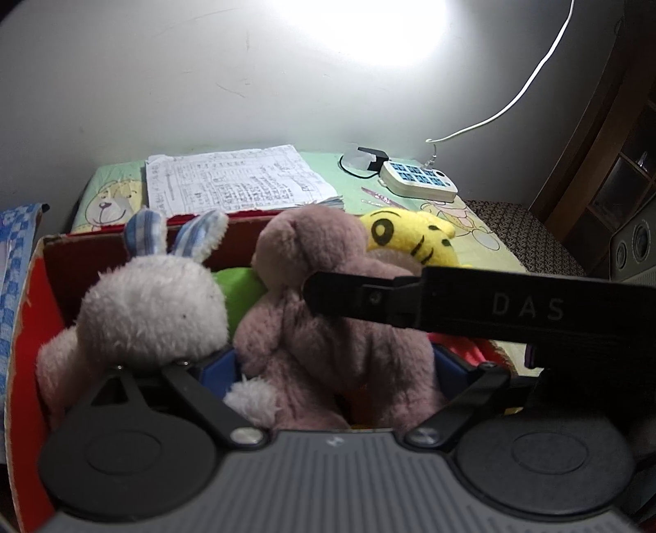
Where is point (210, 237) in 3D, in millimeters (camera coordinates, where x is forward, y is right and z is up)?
(141, -63, 17)

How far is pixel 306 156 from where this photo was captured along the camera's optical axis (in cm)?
59.2

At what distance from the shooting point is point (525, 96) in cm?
73.4

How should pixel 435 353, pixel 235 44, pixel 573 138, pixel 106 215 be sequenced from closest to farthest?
pixel 435 353
pixel 106 215
pixel 235 44
pixel 573 138

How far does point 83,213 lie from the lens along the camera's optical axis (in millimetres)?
316

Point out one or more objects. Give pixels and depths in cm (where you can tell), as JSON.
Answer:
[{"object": "pink bear", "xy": [328, 328], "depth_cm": 12.9}, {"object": "red cardboard box", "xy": [39, 287]}, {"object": "yellow tiger", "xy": [410, 234], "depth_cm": 18.7}, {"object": "white bunny", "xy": [152, 304], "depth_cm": 9.2}, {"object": "speaker", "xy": [632, 246]}, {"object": "white power strip", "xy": [418, 178], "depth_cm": 59.1}]

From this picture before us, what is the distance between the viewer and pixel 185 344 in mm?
95

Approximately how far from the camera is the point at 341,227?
141 millimetres

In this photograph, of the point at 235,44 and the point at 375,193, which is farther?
the point at 375,193

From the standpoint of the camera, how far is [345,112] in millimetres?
577

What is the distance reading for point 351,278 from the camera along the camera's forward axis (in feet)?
0.393

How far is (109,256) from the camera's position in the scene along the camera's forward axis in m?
0.163

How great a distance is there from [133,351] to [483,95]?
3.021 feet

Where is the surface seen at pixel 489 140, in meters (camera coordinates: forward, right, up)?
(0.828, 0.486, 0.422)

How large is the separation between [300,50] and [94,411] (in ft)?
1.889

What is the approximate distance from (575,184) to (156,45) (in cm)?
167.3

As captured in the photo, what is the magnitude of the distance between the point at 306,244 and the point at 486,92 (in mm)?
840
